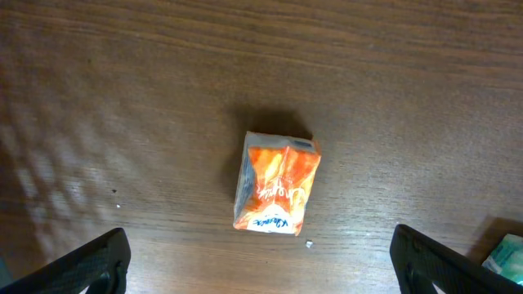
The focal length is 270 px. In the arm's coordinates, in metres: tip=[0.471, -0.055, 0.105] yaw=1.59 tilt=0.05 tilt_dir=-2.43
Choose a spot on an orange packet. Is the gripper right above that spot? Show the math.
Orange packet: at (280, 162)
Going straight down, the gripper lands at: (265, 146)
Error right in the picture ≈ 0.011 m
Error up in the picture ≈ -0.010 m
Picture right, in the arm's axes = (cos(yaw), sin(yaw)) = (cos(1.59), sin(1.59)) = (-0.019, 1.000)
Picture up, in the arm's axes = (-sin(yaw), cos(yaw)) = (-1.000, -0.019)
Move = error right × picture right + error up × picture up = 0.011 × (-0.019, 1.000) + (-0.010) × (-1.000, -0.019) = (0.010, 0.011) m
Goal = tip + move = (0.471, -0.055) + (0.010, 0.011) = (0.481, -0.044) m
Distance to move = √(0.010² + 0.011²) = 0.015 m
Lined up (within 0.02 m)? 0.015 < 0.02, so yes
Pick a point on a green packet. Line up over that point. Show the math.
Green packet: at (503, 262)
Going straight down, the gripper lands at: (265, 146)
Error right in the picture ≈ 0.210 m
Error up in the picture ≈ -0.113 m
Picture right, in the arm's axes = (cos(yaw), sin(yaw)) = (cos(1.59), sin(1.59)) = (-0.019, 1.000)
Picture up, in the arm's axes = (-sin(yaw), cos(yaw)) = (-1.000, -0.019)
Move = error right × picture right + error up × picture up = 0.210 × (-0.019, 1.000) + (-0.113) × (-1.000, -0.019) = (0.109, 0.212) m
Goal = tip + move = (0.471, -0.055) + (0.109, 0.212) = (0.580, 0.157) m
Distance to move = √(0.109² + 0.212²) = 0.238 m
Lined up before moving (within 0.02 m)? 0.238 ≥ 0.02, so no
